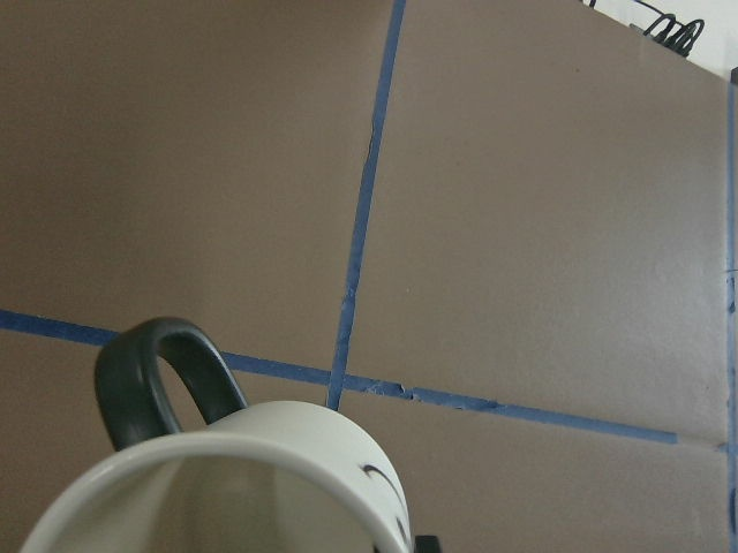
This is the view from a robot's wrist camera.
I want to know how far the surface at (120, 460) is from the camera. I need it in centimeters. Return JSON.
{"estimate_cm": 10.4}
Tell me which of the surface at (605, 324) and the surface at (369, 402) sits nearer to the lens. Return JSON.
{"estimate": "surface at (369, 402)"}
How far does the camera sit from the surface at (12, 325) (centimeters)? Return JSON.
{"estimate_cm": 29.6}
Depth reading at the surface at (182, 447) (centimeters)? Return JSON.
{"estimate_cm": 10.5}
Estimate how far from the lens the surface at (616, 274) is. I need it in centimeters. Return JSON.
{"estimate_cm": 47.2}
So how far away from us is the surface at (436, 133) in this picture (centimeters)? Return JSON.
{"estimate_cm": 42.3}
